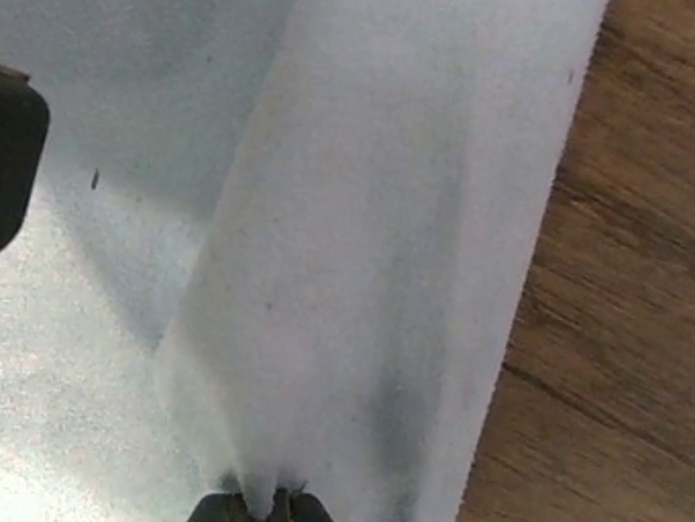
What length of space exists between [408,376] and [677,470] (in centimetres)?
3.7

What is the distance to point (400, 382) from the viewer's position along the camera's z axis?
0.326 feet

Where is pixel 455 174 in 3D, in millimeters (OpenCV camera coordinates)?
(12, -10, 93)

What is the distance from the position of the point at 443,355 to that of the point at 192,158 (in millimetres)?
39

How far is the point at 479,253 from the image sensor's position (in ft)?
0.31

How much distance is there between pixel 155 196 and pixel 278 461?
3.6 cm

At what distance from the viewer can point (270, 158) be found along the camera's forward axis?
3.60 inches

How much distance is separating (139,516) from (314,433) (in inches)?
1.13

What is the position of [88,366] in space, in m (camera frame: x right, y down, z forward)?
(-0.034, 0.014, 0.100)

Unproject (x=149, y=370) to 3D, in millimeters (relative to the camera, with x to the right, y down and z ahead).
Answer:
(-25, 14, 100)

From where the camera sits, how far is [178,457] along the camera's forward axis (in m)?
0.10

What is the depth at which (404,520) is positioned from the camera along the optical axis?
0.10m

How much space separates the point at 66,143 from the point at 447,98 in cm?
4.5

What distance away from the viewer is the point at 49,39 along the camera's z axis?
8.9cm

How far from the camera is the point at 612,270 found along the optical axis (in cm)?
9.8

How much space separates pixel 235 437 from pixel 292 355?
0.01 metres

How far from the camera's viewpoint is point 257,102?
9.0 centimetres

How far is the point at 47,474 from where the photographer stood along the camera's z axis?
104 mm
